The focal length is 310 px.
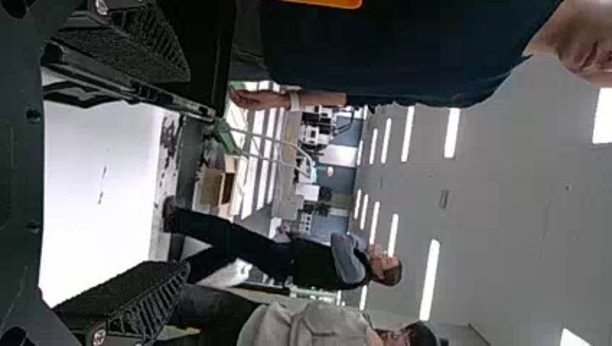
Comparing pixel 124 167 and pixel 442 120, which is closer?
pixel 124 167

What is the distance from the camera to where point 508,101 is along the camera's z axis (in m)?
3.064

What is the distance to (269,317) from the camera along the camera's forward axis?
1381 millimetres

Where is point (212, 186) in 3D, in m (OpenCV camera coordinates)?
(-0.809, 0.131, 2.719)

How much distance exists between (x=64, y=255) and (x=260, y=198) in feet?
16.729

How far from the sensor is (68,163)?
1.220 feet

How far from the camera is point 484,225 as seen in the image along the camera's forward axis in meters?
3.131

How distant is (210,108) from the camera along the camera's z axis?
41.8cm

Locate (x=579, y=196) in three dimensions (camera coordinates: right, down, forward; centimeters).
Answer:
(178.2, 16.4, 202.2)

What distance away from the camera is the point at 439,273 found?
3972mm

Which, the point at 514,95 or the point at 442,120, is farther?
the point at 442,120

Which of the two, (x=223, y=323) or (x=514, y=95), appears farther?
(x=514, y=95)

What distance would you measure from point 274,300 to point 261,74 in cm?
243.2

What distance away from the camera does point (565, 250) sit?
2.076 meters

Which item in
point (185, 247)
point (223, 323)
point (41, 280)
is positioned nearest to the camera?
point (41, 280)

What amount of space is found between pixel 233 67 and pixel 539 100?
9.394ft

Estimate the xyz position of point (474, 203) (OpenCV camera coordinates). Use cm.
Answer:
(183.2, 35.4, 339.9)

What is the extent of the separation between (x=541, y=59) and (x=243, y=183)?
3.042 m

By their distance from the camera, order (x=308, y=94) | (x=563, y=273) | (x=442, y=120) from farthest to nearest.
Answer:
(x=442, y=120) → (x=563, y=273) → (x=308, y=94)

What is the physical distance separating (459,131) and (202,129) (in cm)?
322.4

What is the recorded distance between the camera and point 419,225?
499.3 cm

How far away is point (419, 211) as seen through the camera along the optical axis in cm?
510.6

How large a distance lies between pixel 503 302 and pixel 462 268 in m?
0.763
